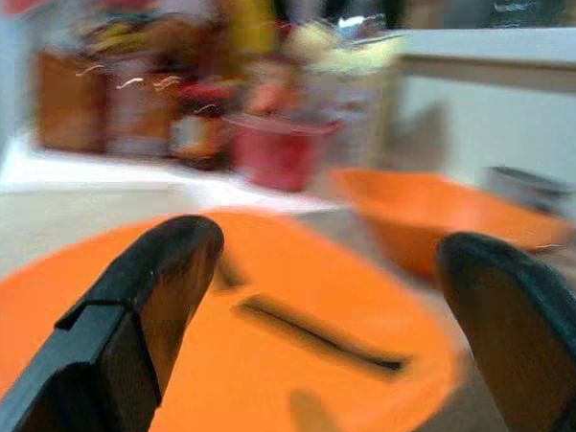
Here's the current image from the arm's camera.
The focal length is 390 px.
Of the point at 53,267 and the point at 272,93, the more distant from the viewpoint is the point at 272,93.
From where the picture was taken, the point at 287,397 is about 7.0 inches away.
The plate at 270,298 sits 9.9 inches from the camera.
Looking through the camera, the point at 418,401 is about 6.7 inches away.
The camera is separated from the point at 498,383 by 3.0 inches.
